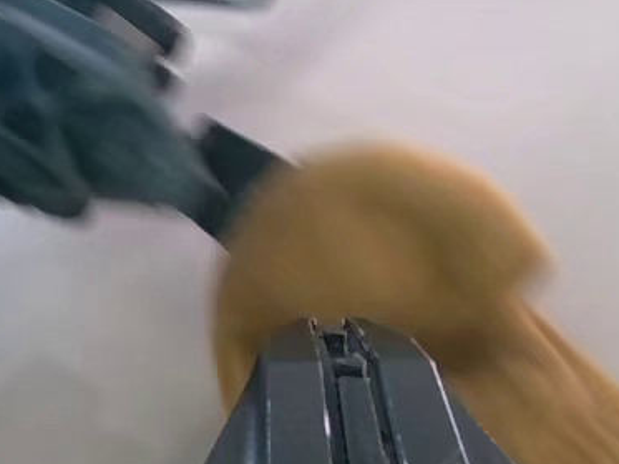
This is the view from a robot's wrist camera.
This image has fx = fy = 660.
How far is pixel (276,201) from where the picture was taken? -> 10.8 centimetres
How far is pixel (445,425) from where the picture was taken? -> 6.8 centimetres
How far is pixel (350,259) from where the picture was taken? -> 10.8 centimetres
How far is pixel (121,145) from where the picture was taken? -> 10.1 centimetres
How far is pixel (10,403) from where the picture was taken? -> 18.3 centimetres
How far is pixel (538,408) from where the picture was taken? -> 11.2 centimetres
